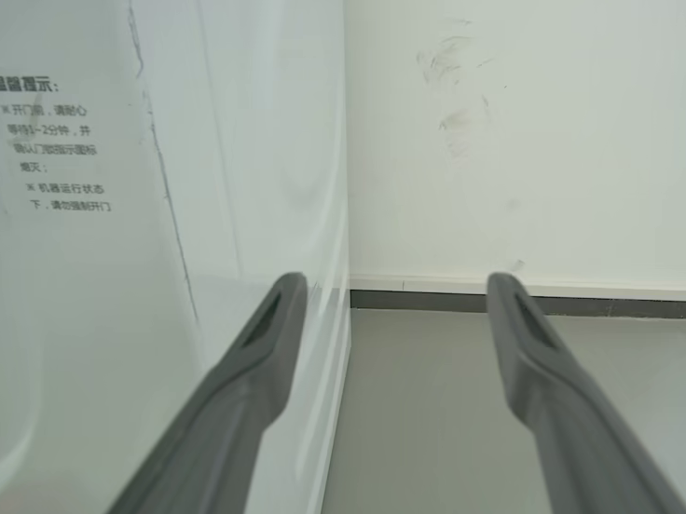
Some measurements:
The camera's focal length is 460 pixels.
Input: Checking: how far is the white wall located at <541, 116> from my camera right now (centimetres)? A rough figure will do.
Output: The distance from the camera to the white wall located at <541, 116> is 72 cm.
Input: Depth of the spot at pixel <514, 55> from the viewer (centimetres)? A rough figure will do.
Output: The range from the camera to the spot at pixel <514, 55> is 68 cm.
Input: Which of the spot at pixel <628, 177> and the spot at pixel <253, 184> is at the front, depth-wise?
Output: Out of the spot at pixel <628, 177> and the spot at pixel <253, 184>, closest to the camera is the spot at pixel <253, 184>.
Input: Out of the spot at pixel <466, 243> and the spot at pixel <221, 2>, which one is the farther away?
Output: Of the pair the spot at pixel <466, 243> and the spot at pixel <221, 2>, the one farther out is the spot at pixel <466, 243>.
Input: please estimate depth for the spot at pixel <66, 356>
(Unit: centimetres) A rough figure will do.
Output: The spot at pixel <66, 356> appears at a camera distance of 21 cm.
